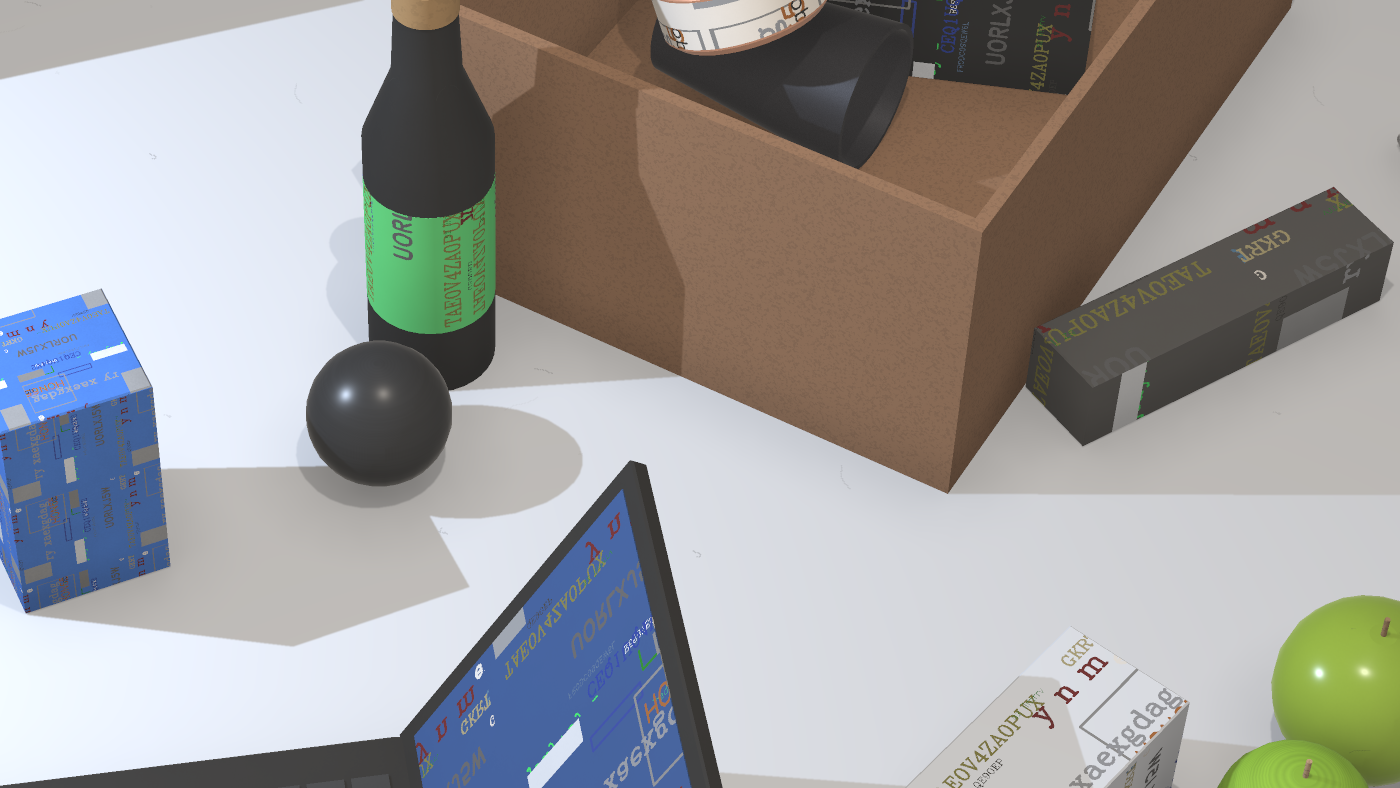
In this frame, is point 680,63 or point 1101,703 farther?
point 680,63

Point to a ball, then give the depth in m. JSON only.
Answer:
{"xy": [379, 413], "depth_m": 1.678}

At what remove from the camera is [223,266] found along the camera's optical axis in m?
1.819

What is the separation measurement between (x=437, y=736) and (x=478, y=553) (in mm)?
137

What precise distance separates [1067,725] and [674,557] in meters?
0.228

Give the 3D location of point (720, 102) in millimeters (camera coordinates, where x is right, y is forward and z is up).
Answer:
(10, 1873, 145)

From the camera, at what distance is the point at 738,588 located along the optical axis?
1.693 m

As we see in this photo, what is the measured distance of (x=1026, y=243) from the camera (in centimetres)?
168.5

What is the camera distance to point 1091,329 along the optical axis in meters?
1.754

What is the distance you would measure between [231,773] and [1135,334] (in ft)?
1.547

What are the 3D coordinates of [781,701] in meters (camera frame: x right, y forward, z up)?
(0.036, 1.650, -0.135)

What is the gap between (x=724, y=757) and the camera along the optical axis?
5.340 feet

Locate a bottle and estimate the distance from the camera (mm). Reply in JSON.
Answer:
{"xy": [430, 198], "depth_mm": 1674}

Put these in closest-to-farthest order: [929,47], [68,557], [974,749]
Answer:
[974,749]
[68,557]
[929,47]

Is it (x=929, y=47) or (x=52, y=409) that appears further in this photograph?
(x=929, y=47)

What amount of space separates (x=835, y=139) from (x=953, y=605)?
0.264m

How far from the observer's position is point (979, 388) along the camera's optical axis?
171.2cm

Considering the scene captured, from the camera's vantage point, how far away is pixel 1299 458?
176.0cm

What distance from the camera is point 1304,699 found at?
1.592 m
